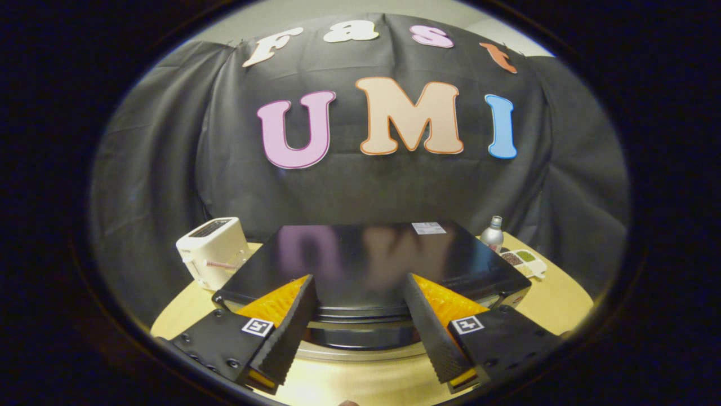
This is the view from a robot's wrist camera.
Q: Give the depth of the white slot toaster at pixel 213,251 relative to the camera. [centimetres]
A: About 30.2 centimeters.
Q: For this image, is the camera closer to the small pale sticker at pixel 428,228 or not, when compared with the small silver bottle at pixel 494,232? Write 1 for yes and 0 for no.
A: 1
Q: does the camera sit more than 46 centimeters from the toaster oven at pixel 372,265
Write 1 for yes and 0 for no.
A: 0
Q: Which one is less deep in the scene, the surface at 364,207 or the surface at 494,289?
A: That would be the surface at 494,289.
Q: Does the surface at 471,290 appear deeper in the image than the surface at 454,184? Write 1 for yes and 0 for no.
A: 0
